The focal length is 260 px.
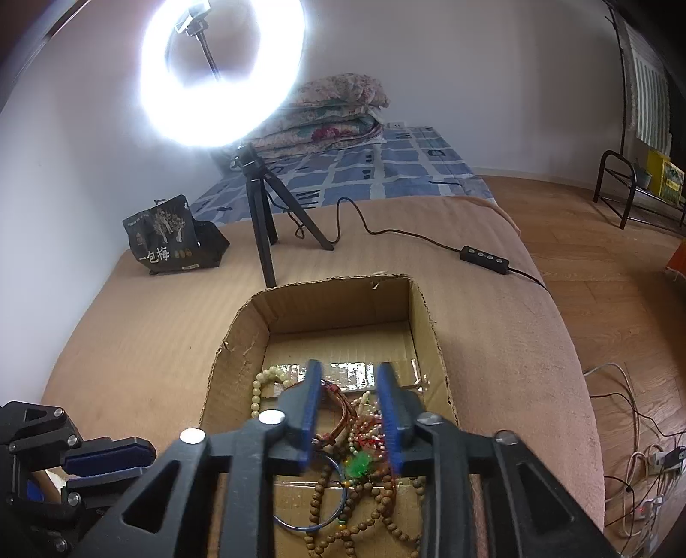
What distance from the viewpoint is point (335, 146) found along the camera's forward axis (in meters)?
0.95

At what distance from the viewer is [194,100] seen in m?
0.22

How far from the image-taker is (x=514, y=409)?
18.6 centimetres

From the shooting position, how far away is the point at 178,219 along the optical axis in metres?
0.39

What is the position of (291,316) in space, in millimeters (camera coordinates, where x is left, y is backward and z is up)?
(56, -272, -19)

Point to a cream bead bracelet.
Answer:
[258,387]

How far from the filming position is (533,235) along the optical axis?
871 millimetres

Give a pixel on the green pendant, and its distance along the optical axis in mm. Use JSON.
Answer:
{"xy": [358, 463], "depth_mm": 170}

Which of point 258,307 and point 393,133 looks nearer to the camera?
point 258,307

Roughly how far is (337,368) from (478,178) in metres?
0.58

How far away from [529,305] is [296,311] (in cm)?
27.3

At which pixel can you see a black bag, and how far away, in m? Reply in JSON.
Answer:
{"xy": [172, 241], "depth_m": 0.415}

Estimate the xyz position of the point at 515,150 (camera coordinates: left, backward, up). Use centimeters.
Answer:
(-103.8, -117.3, 90.2)

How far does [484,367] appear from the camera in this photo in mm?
223

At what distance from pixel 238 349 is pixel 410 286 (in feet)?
0.56

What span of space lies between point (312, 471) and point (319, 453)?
0.057 ft

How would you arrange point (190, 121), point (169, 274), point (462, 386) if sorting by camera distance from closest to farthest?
point (462, 386), point (190, 121), point (169, 274)

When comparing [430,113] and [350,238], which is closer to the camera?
[350,238]

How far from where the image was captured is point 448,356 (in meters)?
0.24

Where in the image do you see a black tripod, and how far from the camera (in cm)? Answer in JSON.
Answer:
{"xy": [261, 222], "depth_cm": 33.1}

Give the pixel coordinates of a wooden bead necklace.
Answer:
(386, 511)

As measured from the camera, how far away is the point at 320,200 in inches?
22.89

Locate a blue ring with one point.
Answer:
[300, 529]
